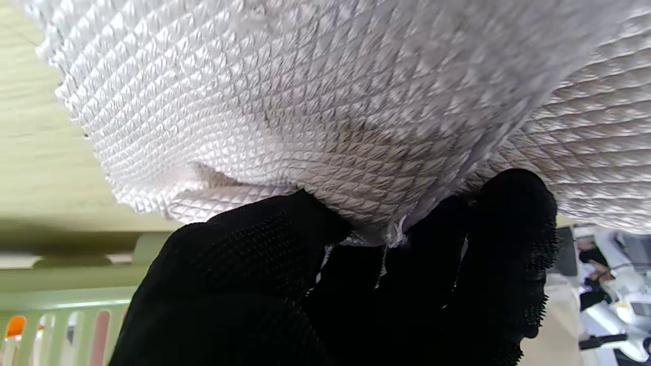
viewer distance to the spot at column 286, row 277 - 7.0 centimetres
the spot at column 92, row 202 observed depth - 17.4 centimetres
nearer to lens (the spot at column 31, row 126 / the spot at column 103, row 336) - the spot at column 31, row 126
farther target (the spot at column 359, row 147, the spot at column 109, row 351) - the spot at column 109, row 351
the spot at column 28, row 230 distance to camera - 23.7 centimetres
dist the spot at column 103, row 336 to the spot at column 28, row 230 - 11.2 centimetres
